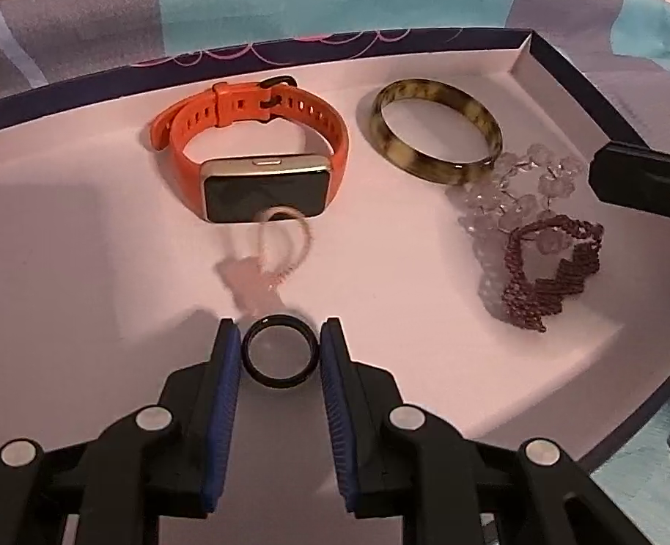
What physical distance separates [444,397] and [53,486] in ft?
0.358

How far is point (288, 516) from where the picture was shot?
4.28 inches

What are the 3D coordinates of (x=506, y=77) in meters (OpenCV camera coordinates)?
(0.105, -0.110, 0.234)

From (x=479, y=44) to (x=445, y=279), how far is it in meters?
0.140

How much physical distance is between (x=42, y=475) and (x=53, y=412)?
0.055 meters

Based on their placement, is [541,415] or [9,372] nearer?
[9,372]

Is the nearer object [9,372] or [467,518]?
[467,518]

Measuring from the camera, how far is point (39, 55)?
172 millimetres

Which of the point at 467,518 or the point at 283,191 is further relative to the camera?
the point at 283,191

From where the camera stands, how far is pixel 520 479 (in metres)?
0.071

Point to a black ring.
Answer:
[278,352]

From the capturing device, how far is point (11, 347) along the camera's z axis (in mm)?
112

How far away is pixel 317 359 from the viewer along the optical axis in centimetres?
13.0

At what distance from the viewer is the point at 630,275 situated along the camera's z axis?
17.3 cm

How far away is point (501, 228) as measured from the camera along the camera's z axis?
163mm

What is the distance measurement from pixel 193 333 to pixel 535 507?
0.104 metres

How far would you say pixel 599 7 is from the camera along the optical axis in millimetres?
316

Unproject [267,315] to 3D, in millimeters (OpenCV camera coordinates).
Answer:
(-20, 13, 136)
